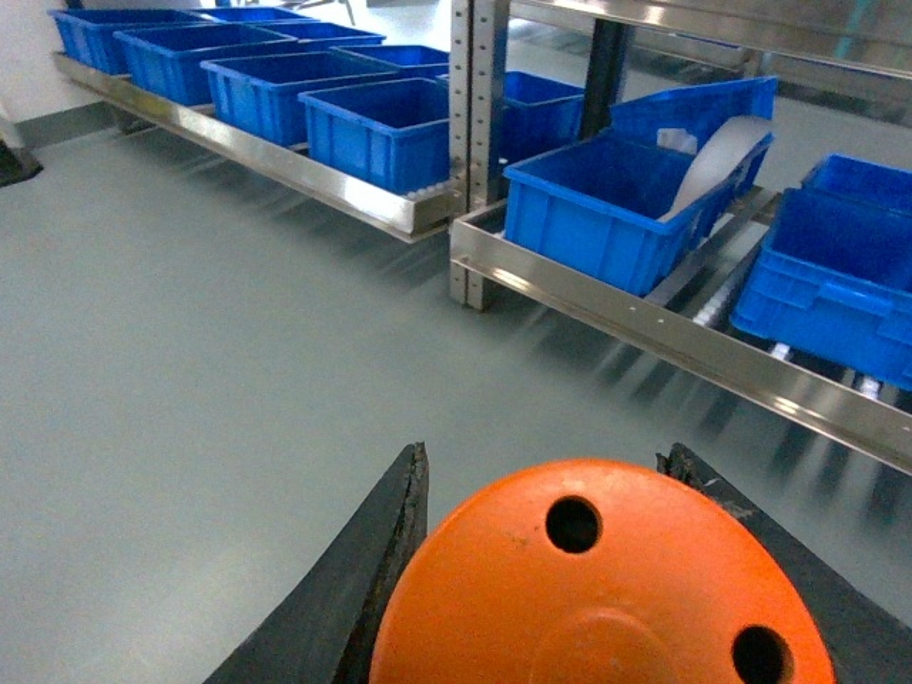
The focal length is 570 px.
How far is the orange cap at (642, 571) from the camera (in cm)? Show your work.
Actual size ≈ 4.2 cm
Opposite edges: (406, 571), (781, 571)
Size in pixels = 781 - 406 = 375 px
Depth = focal length × actual size / size in pixels = 570 × 4.2 / 375 = 6.4 cm
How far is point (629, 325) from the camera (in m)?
1.09
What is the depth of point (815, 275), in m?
0.93
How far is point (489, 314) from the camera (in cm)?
160.1
